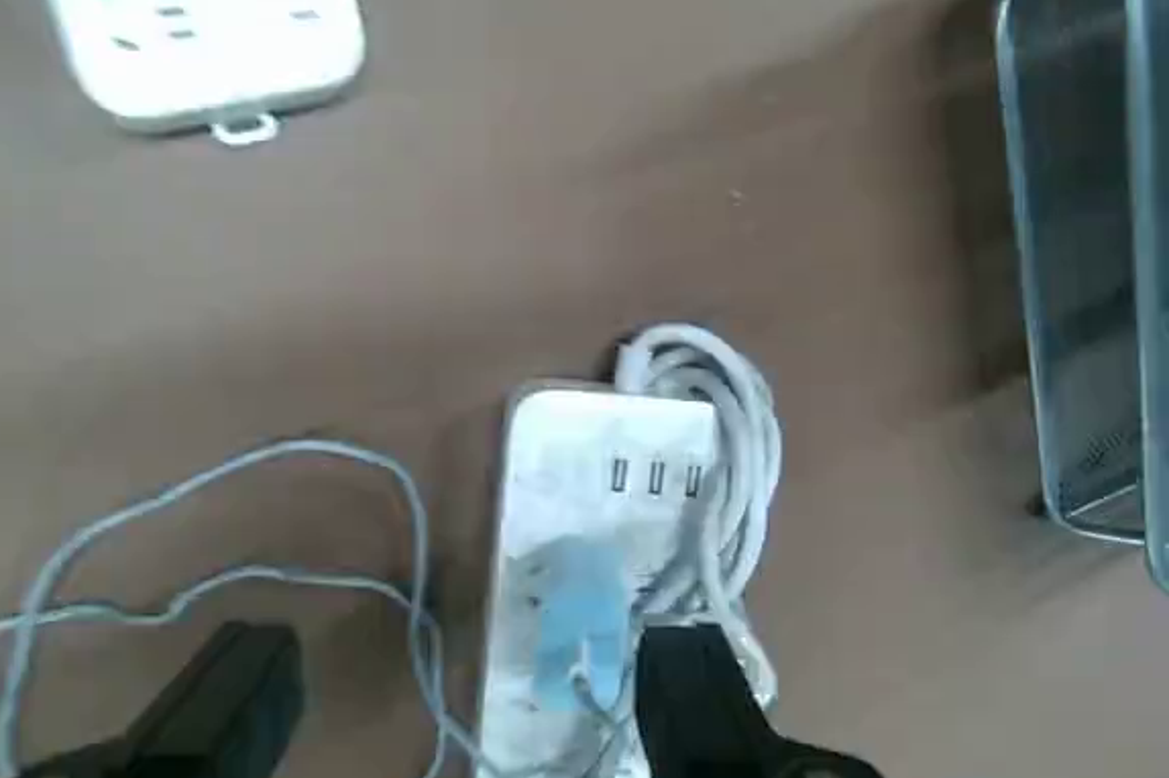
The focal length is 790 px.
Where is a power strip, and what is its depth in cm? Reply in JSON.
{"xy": [206, 9], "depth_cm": 22.3}
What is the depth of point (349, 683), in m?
0.302
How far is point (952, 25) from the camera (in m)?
0.338
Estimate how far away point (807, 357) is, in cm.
34.5
